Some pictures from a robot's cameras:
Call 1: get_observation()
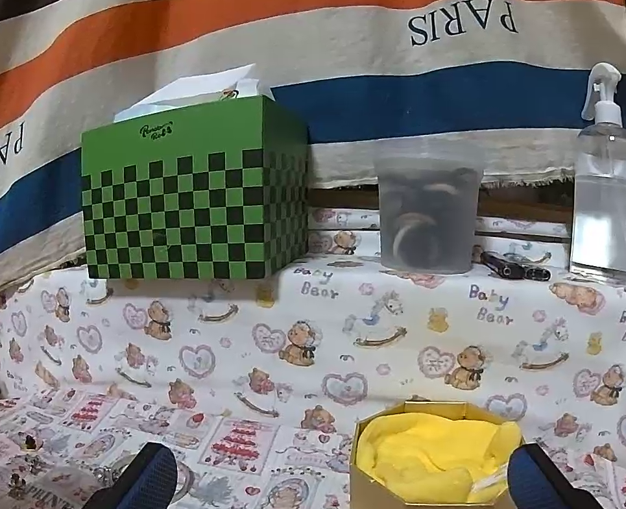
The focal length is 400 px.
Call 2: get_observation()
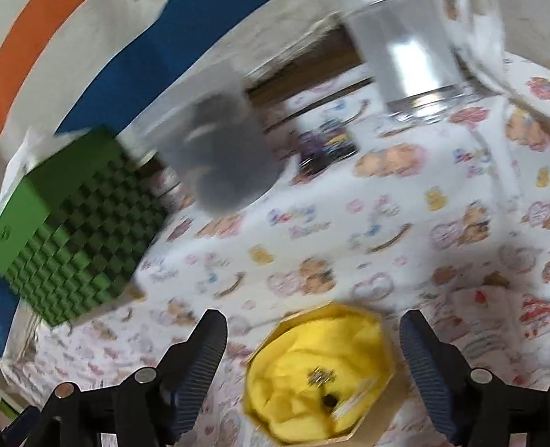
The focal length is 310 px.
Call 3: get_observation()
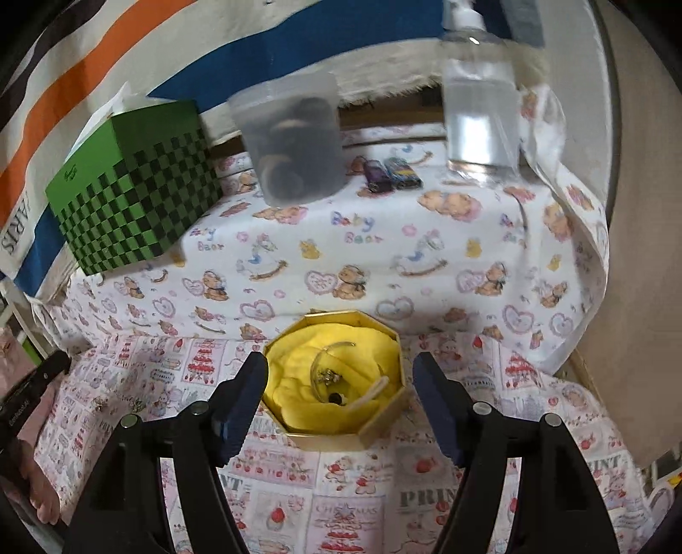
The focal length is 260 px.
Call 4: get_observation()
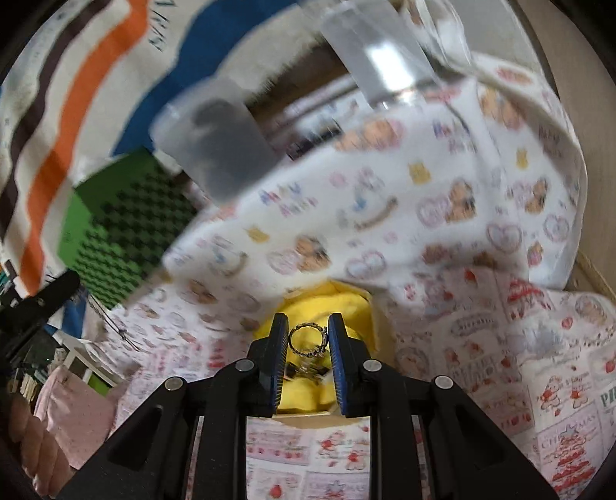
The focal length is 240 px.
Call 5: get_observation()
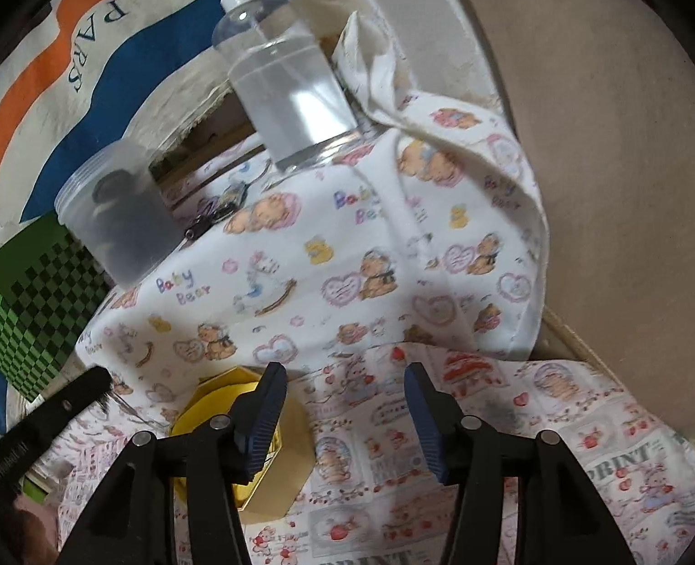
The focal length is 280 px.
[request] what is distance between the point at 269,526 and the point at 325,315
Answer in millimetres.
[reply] 161 mm
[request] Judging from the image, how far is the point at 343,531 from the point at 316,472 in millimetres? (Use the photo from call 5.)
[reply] 49 mm
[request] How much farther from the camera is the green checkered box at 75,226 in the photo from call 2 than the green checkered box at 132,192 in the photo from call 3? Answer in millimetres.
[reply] 67 mm
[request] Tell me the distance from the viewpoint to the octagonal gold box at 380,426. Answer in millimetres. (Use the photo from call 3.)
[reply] 169 mm
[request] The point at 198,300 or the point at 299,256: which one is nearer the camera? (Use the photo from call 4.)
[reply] the point at 299,256
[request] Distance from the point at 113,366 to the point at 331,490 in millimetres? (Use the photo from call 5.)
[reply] 214 mm
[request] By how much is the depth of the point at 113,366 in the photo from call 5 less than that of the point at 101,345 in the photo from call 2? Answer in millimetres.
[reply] 149 mm
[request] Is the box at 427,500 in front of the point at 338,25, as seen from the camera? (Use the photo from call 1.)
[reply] yes
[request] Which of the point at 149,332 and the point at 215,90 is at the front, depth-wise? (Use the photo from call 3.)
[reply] the point at 215,90
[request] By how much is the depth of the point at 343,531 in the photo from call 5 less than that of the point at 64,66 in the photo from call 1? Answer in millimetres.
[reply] 211 mm
